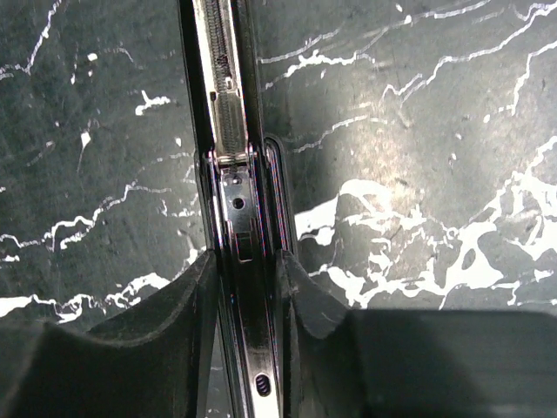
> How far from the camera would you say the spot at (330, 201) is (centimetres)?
16 cm
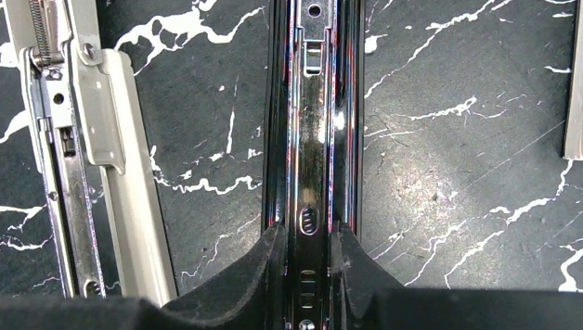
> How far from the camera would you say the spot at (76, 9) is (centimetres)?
16 cm
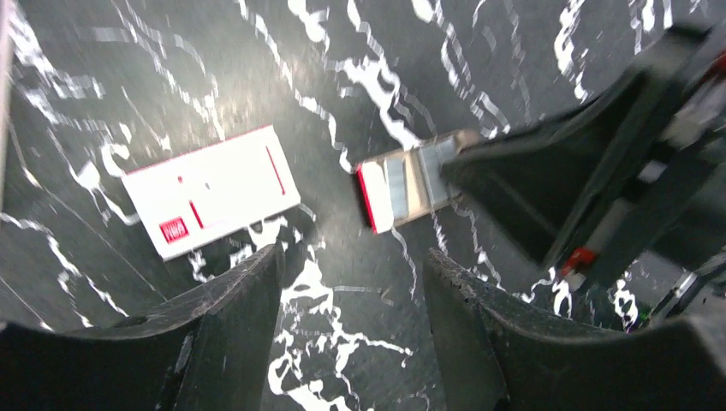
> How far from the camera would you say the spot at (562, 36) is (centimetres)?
27 cm
